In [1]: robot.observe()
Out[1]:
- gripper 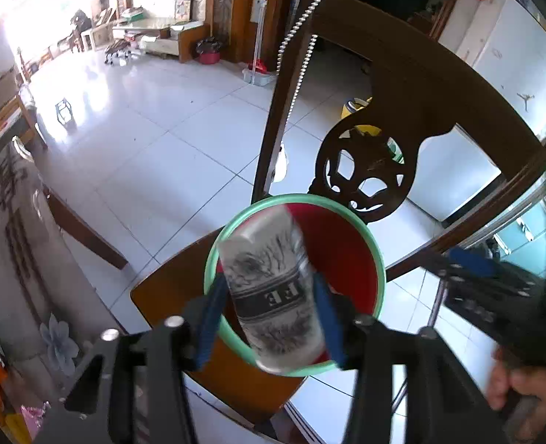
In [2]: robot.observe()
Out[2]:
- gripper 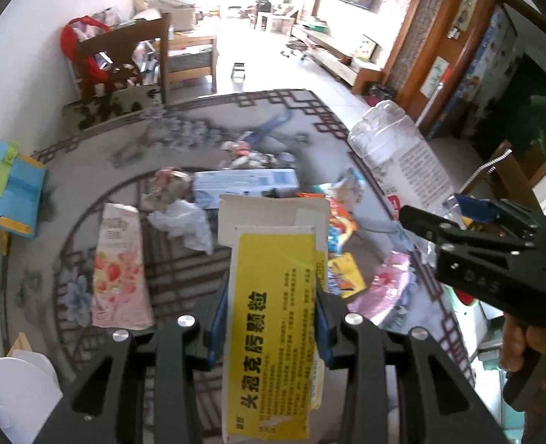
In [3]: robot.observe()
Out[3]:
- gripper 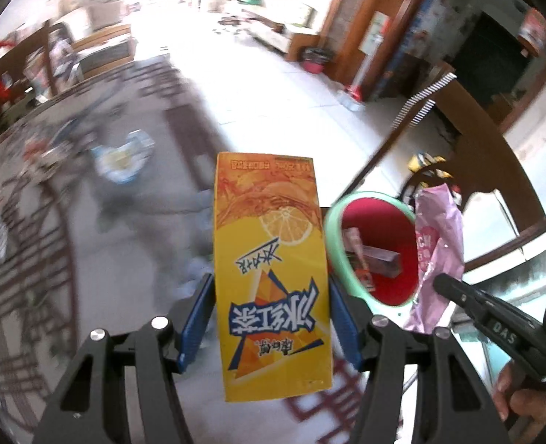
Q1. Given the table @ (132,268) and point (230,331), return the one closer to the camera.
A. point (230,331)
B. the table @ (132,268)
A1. A

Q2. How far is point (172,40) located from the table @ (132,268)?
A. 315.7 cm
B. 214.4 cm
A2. A

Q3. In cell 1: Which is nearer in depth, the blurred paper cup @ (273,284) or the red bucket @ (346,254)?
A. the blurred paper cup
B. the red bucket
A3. A

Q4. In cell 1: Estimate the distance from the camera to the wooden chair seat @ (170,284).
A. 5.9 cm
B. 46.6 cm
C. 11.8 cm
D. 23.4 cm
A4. B

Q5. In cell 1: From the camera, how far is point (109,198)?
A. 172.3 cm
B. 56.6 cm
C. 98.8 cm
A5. C

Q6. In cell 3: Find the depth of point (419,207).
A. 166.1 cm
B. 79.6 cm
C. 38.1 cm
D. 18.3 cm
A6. D

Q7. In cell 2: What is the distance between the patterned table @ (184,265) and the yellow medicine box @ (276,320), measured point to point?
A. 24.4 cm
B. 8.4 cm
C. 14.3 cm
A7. A

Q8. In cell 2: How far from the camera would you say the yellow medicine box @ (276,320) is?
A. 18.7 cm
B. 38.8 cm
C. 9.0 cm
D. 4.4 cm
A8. C

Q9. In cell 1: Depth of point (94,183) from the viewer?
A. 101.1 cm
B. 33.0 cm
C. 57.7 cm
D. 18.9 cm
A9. A

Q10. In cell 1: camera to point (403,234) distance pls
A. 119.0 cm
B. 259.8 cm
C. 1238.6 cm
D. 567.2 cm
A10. A

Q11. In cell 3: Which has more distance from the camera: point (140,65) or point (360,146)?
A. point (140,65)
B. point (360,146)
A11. B

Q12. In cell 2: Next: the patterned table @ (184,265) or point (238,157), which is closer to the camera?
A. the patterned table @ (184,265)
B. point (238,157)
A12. A

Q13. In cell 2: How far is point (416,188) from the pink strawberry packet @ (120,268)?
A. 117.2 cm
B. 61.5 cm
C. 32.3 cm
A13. C

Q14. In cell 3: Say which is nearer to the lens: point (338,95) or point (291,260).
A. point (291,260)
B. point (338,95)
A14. A

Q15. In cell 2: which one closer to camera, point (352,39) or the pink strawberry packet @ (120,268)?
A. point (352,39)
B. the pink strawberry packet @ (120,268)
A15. B

